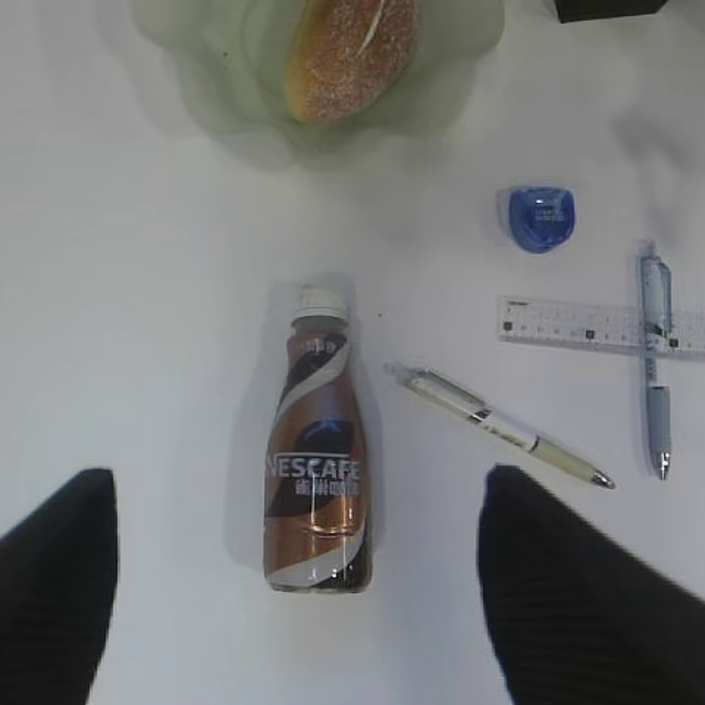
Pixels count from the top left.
will need to grip the coffee bottle at 317,457, how wide is it
(in centimeters)
Answer: 5.2cm
How far does the camera sit from the coffee bottle at 317,457? (in centimeters)
Answer: 37.5cm
wondering how long the coffee bottle at 317,457 is
(in centimeters)
Answer: 16.2cm
